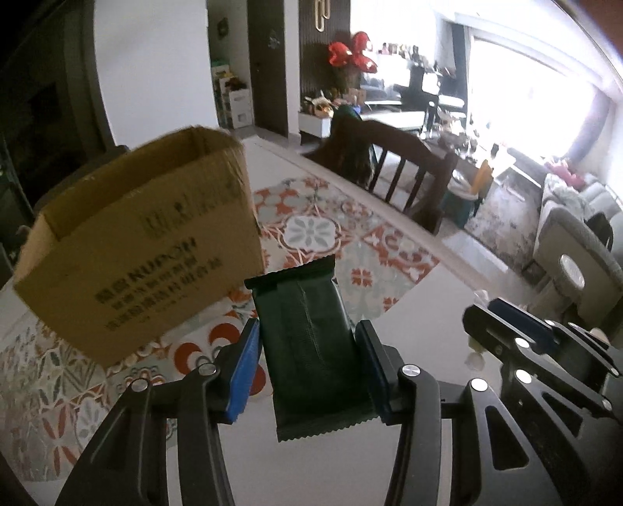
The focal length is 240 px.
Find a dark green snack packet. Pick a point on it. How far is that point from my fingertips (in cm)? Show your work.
Where the fingertips would meet: pixel (308, 327), depth ≈ 13.1 cm
Dark green snack packet: pixel (312, 343), depth ≈ 11.1 cm
Forward = object depth − fingertip depth = 11.1 − 13.1 = -2.0 cm
Right of the fingertips ≈ 0.2 cm
Down from the fingertips ≈ 0.3 cm
Distance = √(forward² + right² + down²) = √((-2.0)² + 0.2² + 0.3²) = 2.0 cm
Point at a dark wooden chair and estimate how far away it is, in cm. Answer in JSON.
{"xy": [410, 148], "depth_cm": 44.9}
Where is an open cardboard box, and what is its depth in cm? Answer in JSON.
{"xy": [140, 249], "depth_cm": 14.6}
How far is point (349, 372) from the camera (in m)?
0.105
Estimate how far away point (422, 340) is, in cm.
21.3
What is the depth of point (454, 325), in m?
0.221
